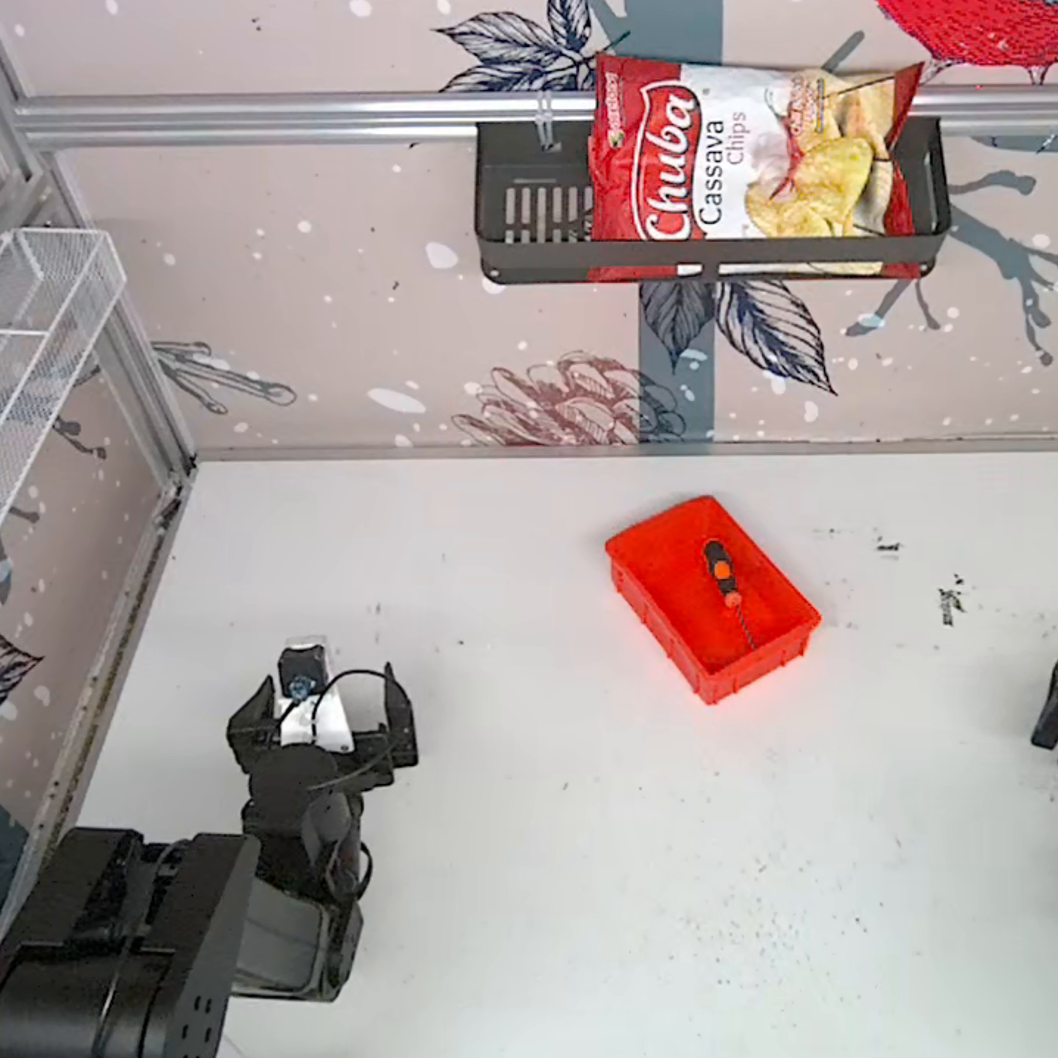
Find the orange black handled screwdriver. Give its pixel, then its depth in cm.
(719, 562), 109.8 cm
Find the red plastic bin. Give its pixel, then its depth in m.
(662, 572), 1.088 m
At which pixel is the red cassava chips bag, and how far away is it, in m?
(682, 149), 0.891 m
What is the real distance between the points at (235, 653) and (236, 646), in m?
0.011
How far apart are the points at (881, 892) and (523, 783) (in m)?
0.324
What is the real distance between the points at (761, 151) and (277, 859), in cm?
65.5
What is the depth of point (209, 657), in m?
1.063
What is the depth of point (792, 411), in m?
1.244
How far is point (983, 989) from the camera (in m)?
0.855
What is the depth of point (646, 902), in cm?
90.0
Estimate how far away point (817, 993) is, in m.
0.853
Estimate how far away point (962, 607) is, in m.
1.096
